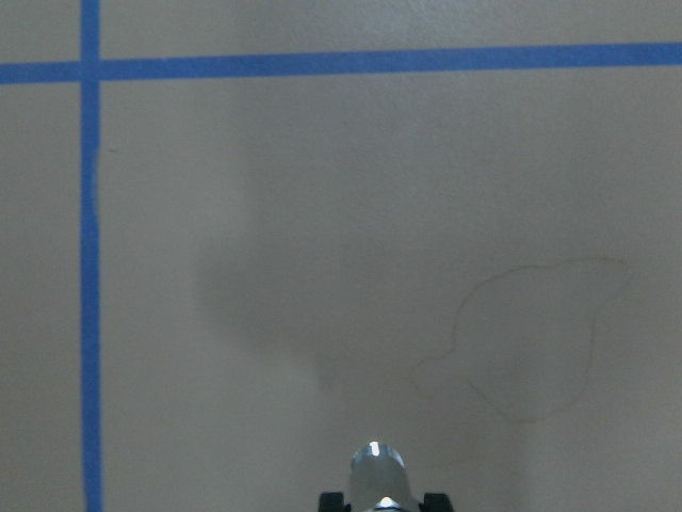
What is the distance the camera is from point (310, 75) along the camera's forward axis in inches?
9.05

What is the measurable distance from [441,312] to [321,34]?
140 millimetres

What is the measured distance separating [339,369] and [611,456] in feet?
0.415

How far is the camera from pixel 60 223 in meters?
0.240

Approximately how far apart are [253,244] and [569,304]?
0.146 m

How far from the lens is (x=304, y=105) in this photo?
230mm

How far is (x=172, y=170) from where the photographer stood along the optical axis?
235mm

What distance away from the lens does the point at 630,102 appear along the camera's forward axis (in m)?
0.218

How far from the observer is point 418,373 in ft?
0.736

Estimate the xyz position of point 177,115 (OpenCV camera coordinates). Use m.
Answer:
(-0.078, -0.066, 0.235)

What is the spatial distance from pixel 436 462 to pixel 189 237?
15.5cm

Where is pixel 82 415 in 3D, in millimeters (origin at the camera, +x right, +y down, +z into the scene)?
(-126, 78, 238)

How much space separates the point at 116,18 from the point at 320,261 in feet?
0.507

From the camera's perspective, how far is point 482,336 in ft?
0.729

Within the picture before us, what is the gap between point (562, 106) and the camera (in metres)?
0.220

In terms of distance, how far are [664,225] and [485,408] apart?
113 mm

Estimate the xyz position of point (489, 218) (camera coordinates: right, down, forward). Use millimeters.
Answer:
(67, -16, 223)

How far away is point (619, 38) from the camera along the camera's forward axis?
0.716 ft
